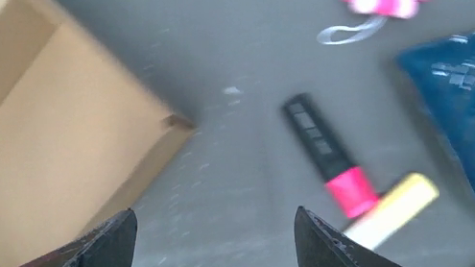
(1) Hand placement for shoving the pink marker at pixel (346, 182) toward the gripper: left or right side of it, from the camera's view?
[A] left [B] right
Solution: [B] right
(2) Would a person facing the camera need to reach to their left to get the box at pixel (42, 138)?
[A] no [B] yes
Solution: [A] no
